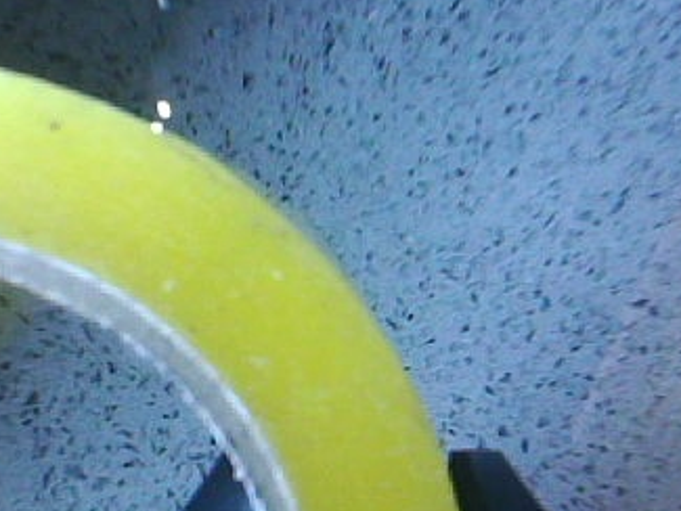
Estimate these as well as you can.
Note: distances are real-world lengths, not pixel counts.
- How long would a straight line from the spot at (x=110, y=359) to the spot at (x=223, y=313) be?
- They're about 13.5 cm apart.
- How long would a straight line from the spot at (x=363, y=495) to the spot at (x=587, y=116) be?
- They're about 15.9 cm apart.
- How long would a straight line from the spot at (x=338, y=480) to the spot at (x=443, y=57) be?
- They're about 15.4 cm apart.
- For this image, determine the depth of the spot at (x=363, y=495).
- 9.3 cm, roughly.
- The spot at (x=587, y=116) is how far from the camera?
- It's roughly 23.3 cm from the lens.
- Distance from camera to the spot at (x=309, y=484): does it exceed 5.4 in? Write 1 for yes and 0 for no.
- 0
